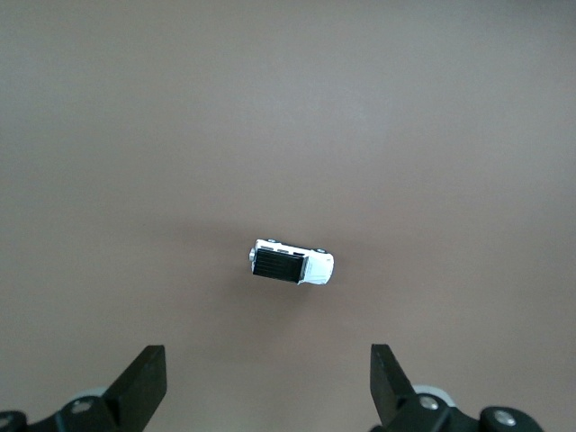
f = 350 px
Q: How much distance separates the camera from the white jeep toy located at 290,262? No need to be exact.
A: about 0.52 m
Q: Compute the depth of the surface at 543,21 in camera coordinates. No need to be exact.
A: about 0.51 m
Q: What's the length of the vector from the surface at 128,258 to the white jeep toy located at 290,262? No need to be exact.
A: about 0.27 m
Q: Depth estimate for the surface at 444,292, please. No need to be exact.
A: about 0.58 m
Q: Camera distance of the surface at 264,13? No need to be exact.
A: about 0.51 m
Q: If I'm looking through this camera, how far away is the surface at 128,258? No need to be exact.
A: about 0.57 m
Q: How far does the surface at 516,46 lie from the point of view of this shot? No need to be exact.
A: about 0.51 m
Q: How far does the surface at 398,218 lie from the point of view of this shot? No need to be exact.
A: about 0.56 m
